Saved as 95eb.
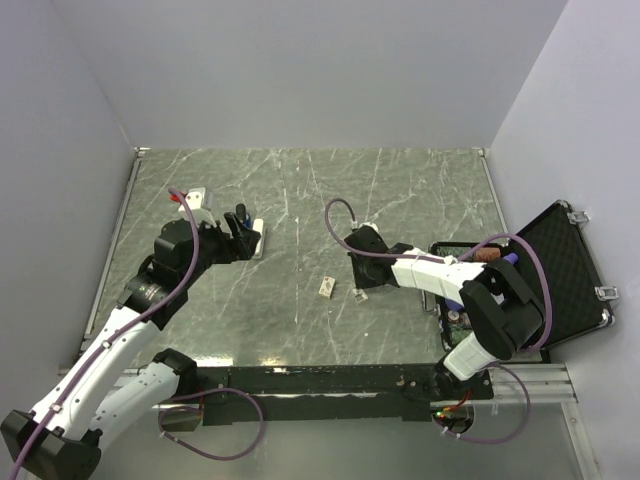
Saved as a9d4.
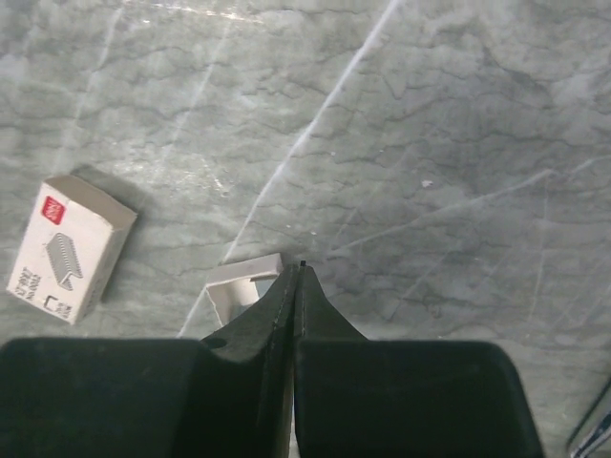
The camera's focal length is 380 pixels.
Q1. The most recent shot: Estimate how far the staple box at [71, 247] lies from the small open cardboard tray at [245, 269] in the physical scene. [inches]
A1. 2.6 inches.

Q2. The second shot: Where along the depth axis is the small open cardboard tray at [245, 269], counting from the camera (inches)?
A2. 6.0 inches.

